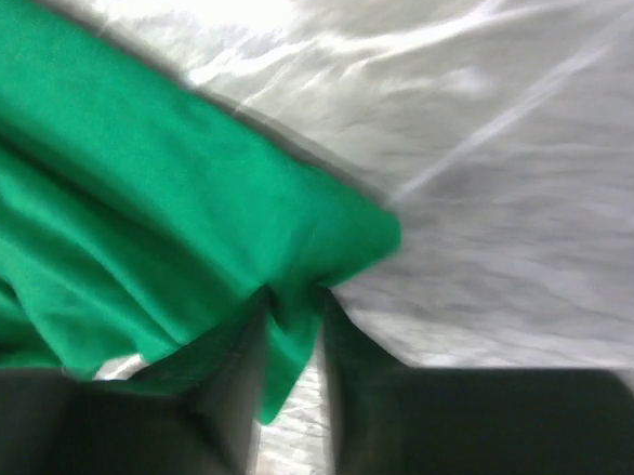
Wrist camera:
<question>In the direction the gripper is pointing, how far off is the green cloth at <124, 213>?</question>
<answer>0.6 in</answer>
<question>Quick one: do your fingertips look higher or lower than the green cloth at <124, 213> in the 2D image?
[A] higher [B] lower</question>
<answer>B</answer>
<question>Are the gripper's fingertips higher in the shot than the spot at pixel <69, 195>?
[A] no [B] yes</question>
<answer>A</answer>
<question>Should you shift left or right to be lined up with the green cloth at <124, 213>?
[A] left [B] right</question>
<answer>A</answer>
